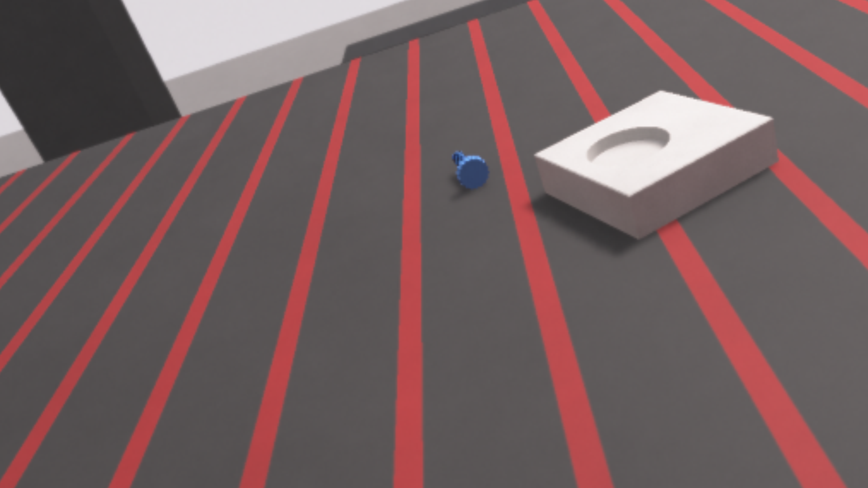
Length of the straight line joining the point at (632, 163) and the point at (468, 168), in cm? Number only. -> 8.8
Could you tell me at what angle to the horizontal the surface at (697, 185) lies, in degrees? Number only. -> 90
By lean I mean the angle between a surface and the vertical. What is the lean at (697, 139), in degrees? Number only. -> 90
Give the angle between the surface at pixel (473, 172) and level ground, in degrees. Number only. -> 89
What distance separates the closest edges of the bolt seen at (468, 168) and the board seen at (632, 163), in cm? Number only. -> 3.4
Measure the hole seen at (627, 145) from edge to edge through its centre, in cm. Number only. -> 3.3
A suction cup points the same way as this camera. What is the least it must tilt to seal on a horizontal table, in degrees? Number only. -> 64
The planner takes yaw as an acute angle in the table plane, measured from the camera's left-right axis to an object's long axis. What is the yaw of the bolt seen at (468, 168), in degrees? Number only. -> 75
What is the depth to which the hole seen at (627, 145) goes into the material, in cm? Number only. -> 0.6
